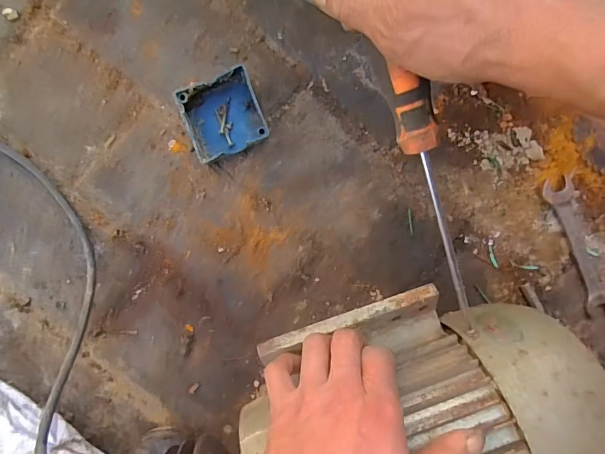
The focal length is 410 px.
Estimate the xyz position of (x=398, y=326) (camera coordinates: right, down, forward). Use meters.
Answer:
(0.081, 0.085, 0.351)

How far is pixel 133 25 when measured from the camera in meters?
0.420

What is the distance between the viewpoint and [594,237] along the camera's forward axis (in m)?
0.501

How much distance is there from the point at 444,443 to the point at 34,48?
50.3cm

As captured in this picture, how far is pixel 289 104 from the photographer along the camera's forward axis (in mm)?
442

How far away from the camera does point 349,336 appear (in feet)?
0.965

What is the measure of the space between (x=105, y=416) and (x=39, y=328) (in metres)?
0.120

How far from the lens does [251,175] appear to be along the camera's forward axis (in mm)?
440

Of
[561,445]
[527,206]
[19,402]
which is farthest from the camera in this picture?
[527,206]

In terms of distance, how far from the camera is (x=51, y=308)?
43.2 centimetres

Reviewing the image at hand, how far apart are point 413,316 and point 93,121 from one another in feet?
1.199

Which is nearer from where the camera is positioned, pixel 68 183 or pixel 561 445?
pixel 561 445

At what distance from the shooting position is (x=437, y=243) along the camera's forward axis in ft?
1.536

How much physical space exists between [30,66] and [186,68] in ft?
0.511

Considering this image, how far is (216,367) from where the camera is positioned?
45.3 cm

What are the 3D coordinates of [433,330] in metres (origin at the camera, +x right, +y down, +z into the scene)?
(0.112, 0.088, 0.352)

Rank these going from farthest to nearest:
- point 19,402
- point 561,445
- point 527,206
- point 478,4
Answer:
point 527,206
point 19,402
point 561,445
point 478,4

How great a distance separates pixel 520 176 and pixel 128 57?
0.451m

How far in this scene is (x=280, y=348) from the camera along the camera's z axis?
12.77 inches

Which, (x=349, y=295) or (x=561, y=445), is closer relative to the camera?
(x=561, y=445)

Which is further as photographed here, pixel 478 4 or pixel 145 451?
pixel 145 451

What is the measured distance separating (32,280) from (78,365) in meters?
0.103

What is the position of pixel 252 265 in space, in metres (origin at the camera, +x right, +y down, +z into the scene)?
(-0.055, 0.043, 0.449)
